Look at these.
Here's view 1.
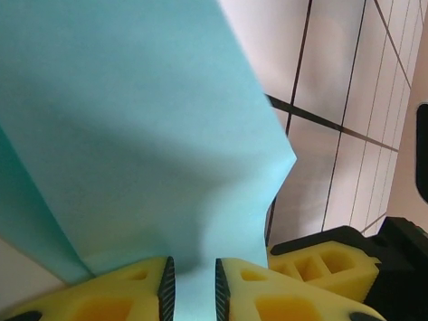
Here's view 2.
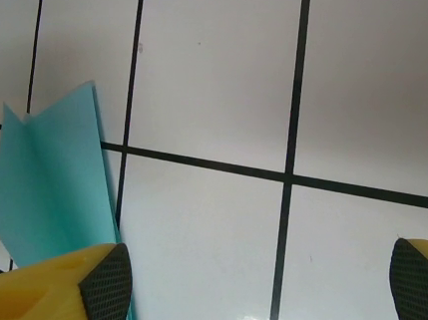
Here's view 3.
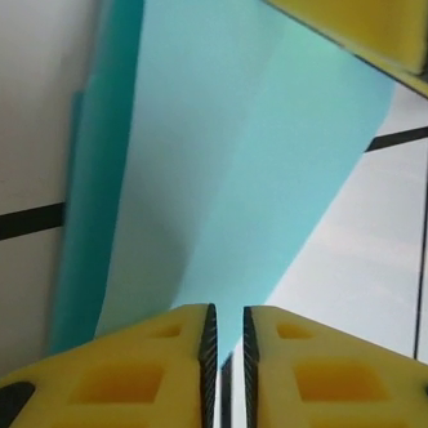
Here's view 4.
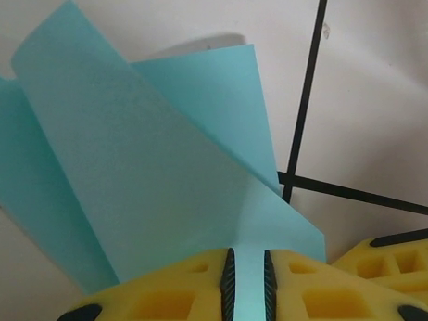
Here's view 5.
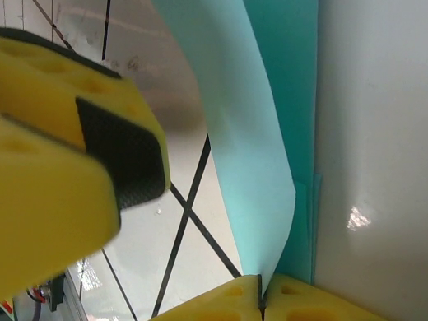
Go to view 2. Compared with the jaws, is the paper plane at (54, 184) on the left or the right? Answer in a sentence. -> The side of the gripper that the paper plane at (54, 184) is on is the left.
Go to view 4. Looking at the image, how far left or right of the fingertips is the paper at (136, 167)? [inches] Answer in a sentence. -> The lateral move that lines the hand up with the paper at (136, 167) is 1.2 inches to the left.
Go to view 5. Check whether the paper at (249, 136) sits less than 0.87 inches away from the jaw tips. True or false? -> false
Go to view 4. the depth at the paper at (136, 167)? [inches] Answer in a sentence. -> Seen from the camera, the paper at (136, 167) lies at a depth of 3.7 inches.
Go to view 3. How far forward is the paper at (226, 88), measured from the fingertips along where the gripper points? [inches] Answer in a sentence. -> The along-axis distance from the fingertips to the paper at (226, 88) works out to 1.2 inches.
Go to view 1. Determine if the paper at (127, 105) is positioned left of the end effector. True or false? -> true
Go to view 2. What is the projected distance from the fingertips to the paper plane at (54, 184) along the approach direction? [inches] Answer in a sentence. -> Along the gripper's pointing direction, the paper plane at (54, 184) lies ahead of the fingertips by 5.2 inches.
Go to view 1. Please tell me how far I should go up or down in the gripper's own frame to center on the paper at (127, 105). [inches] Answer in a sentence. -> To bring the jaws onto the paper at (127, 105) vertically in the wrist view, the gripper should travel 1.8 inches up.
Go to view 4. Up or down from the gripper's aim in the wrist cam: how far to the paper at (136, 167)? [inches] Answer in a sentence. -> In the tool frame, the paper at (136, 167)'s up/down displacement from the approach line is 0.9 inches up.
